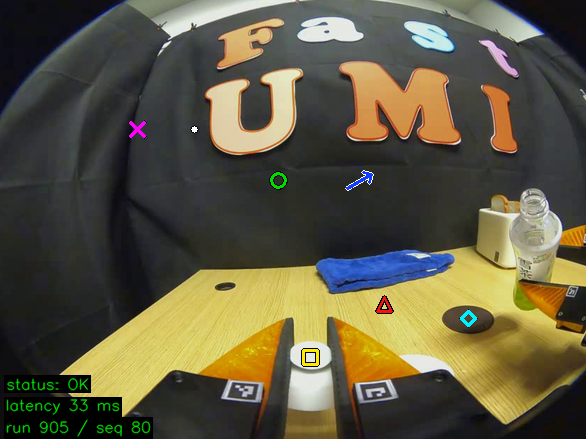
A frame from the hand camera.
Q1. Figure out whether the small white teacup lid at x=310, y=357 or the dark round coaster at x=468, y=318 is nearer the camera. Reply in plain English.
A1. The small white teacup lid is closer to the camera.

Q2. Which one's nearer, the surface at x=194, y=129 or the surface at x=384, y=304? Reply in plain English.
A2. Closer: the surface at x=384, y=304

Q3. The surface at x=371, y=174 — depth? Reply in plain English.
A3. About 542 millimeters from the camera.

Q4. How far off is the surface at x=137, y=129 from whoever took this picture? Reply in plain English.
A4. Around 575 millimeters.

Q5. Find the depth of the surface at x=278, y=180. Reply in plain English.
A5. I'd estimate 582 millimeters.

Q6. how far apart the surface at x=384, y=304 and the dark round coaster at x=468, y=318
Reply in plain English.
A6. I'd say 160 millimeters.

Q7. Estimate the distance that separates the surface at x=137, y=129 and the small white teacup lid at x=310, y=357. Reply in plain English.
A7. roughly 842 millimeters

